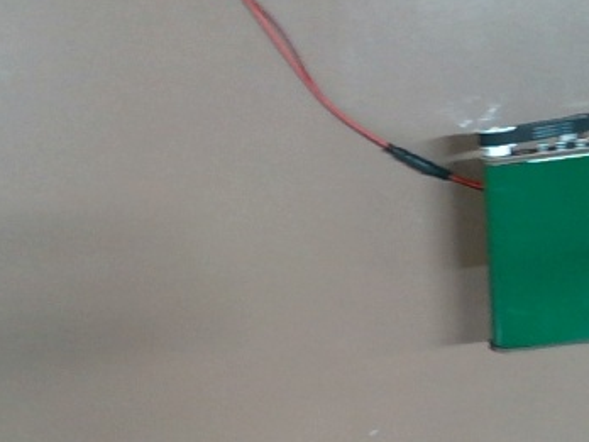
The camera is separated from the surface at 259,373 by 24 inches.
The camera is separated from the surface at 254,349 by 23 inches.
The camera is separated from the surface at 557,324 by 21 inches.
The camera is separated from the surface at 410,22 by 22 inches.
The camera is separated from the surface at 131,176 by 22 inches.
The camera is separated from the surface at 231,138 by 22 inches.
The surface at 481,287 appears at a camera distance of 24 inches.
